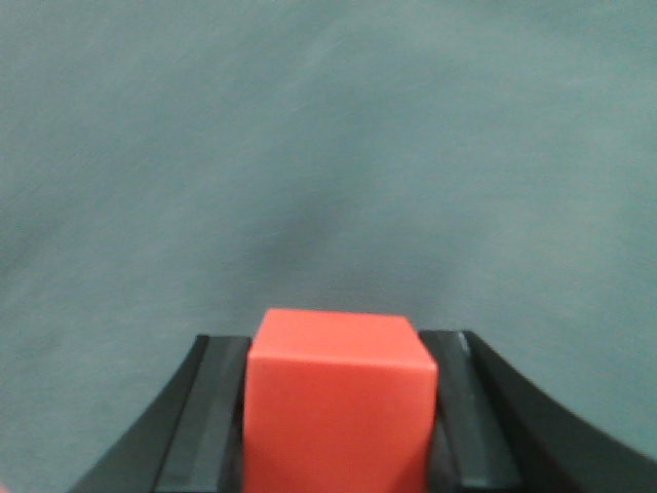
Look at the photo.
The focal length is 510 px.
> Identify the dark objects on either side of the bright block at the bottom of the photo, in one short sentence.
They are the black fingers of a gripper.
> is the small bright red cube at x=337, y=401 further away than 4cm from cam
yes
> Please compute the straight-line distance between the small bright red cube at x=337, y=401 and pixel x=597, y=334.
29.5cm
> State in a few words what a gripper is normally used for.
Grasping and moving objects.
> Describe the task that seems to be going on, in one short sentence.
A gripper seems to be holding a red block above a grey-green surface.
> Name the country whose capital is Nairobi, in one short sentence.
Nairobi is the capital of Kenya.
